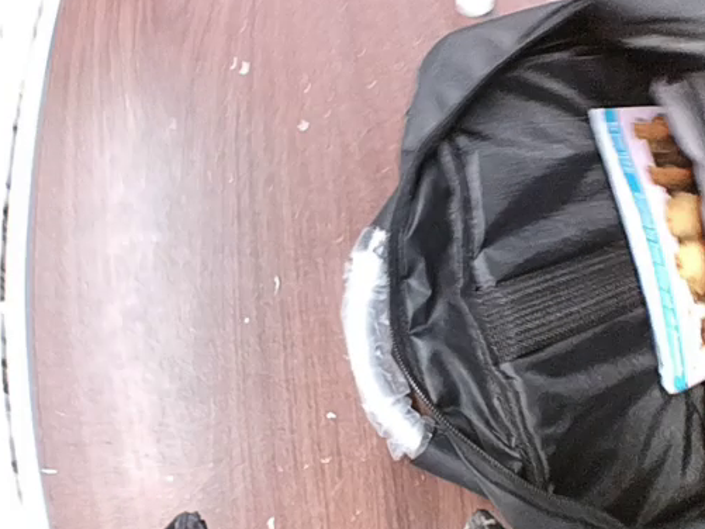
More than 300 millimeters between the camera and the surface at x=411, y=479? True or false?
false
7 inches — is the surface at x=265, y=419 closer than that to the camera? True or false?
false
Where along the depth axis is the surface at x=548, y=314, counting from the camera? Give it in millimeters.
approximately 219 millimeters
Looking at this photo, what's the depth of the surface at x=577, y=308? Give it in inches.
approximately 8.7 inches
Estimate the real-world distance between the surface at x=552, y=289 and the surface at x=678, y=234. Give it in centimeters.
approximately 8.4 centimeters
